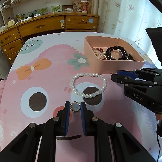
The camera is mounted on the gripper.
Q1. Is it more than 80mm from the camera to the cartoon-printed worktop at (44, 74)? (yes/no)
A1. yes

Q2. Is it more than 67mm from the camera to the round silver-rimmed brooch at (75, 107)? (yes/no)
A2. yes

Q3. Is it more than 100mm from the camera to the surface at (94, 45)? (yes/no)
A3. yes

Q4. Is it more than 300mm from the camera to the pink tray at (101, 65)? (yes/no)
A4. no

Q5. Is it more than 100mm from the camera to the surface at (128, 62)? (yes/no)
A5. yes

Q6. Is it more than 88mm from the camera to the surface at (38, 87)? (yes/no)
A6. yes

